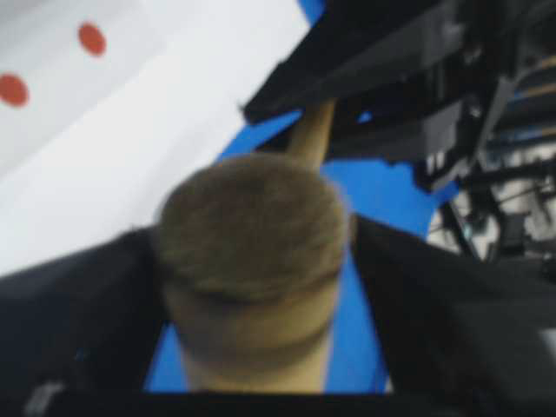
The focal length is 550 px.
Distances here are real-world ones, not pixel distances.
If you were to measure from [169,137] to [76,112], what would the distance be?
0.085 meters

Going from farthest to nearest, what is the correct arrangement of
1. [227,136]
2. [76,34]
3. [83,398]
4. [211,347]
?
[227,136]
[76,34]
[211,347]
[83,398]

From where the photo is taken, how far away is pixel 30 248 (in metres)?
0.288

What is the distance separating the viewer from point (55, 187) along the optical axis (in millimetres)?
305

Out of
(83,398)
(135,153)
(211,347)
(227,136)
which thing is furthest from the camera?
(227,136)

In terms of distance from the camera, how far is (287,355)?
0.115m

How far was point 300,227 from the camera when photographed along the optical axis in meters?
0.110

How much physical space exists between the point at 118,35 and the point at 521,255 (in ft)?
1.928

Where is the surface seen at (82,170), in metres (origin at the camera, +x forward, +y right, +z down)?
(0.321, -0.108, -0.020)

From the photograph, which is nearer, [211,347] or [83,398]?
[83,398]

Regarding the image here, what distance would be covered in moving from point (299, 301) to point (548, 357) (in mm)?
42

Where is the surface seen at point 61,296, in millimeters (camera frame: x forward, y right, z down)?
(95, -36, 16)

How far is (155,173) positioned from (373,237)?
251mm

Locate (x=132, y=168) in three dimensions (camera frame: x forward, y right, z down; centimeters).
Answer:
(35.1, -8.6, -2.4)

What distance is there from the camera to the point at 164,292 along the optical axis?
114 mm

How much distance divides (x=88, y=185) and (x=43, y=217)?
35 millimetres

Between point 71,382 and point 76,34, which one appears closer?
point 71,382

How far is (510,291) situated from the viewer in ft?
0.313

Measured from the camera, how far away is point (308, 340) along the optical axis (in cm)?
11.6

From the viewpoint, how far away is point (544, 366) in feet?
0.287

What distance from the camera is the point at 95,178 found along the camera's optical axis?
1.073ft

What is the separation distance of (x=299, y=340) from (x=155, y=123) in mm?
285

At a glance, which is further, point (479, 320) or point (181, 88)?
point (181, 88)
